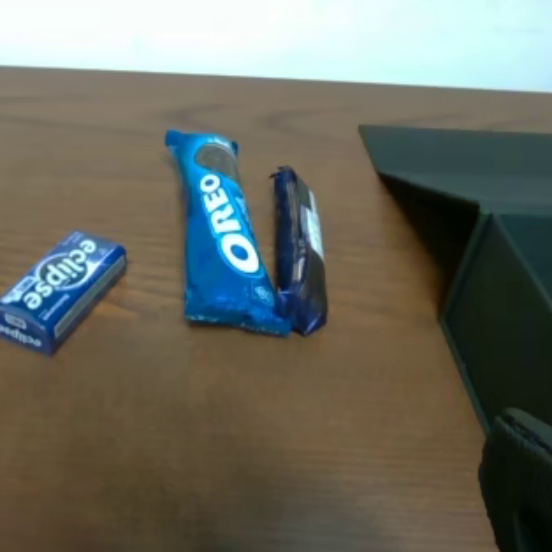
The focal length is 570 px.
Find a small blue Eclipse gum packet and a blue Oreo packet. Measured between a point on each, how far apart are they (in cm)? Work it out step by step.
Small blue Eclipse gum packet: at (43, 308), depth: about 29.5 cm
Blue Oreo packet: at (231, 296), depth: about 30.0 cm
Difference in the image plane: about 9.7 cm
Depth difference = 30.0 - 29.5 = 0.5 cm
Distance = sqrt(difference in the image plane^2 + depth difference^2) = sqrt(9.7^2 + 0.5^2) = 9.7 cm
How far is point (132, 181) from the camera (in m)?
0.435
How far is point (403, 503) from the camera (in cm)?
24.8
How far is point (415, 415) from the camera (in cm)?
28.3
